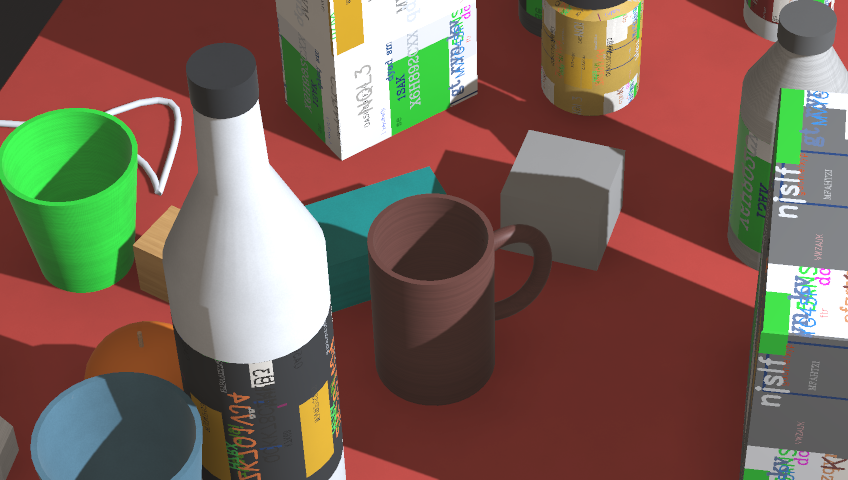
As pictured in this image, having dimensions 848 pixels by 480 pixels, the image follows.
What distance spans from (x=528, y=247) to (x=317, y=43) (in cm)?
17.0

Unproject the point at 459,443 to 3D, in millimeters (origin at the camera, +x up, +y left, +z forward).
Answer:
(-108, -19, 1197)

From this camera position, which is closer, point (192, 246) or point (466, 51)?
point (192, 246)

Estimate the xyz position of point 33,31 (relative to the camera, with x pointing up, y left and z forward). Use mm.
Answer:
(267, 500, 2872)

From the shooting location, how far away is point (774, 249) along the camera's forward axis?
40.38 inches

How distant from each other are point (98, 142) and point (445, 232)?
214 millimetres

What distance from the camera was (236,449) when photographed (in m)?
1.090

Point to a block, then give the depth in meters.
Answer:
(565, 196), 1.259 meters

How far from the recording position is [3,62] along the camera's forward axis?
9.292ft

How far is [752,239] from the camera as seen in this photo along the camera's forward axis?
1263 mm

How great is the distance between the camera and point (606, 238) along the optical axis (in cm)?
128.8

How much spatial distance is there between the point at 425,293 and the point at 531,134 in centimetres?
18.0

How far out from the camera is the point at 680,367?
4.032 ft

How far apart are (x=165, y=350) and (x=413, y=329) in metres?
0.129

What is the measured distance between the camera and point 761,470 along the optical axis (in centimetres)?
106.2

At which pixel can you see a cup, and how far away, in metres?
(74, 171), 1.289 metres

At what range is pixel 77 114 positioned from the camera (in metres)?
1.265

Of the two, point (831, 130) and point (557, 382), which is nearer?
point (831, 130)
